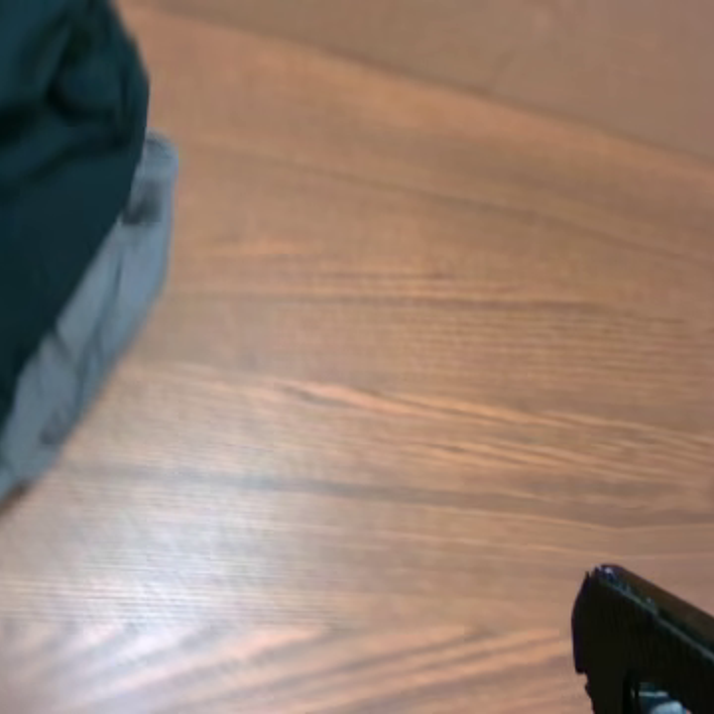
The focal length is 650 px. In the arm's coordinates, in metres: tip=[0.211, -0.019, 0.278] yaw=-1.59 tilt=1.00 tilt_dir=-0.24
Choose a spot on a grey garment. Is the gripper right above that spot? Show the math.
Grey garment: pixel (86, 344)
Going straight down, the gripper lands at: (97, 674)
Gap right in the picture ≈ -0.033 m
Gap up in the picture ≈ 0.145 m
Picture right, in the arm's axes = (cos(yaw), sin(yaw)) = (cos(-1.59), sin(-1.59)) = (-0.019, -1.000)
Picture up, in the arm's axes = (-sin(yaw), cos(yaw)) = (1.000, -0.019)
Move = gap right × picture right + gap up × picture up = -0.033 × (-0.019, -1.000) + 0.145 × (1.000, -0.019) = (0.146, 0.030) m
Target = tip + move = (0.211, -0.019) + (0.146, 0.030) = (0.357, 0.011) m
Length of the move = √(0.146² + 0.030²) = 0.149 m
Lined up (within 0.02 m)? 0.149 ≥ 0.02, so no
